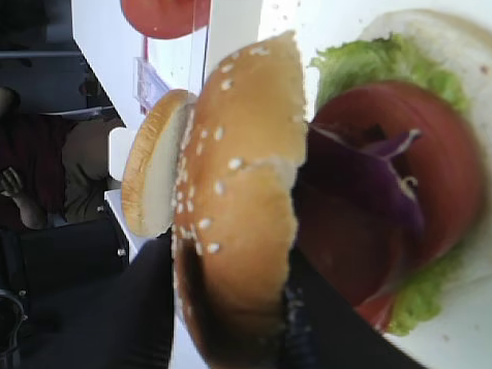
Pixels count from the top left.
(1) Move the jaws to point at the bun at pixel (240, 177): how far each way? Measure in centimetres.
Solution: right 0.3, then up 3.5
(2) What distance is the bun at pixel (240, 177) from the camera at? Measure in centimetres. Number only.
Solution: 9.1
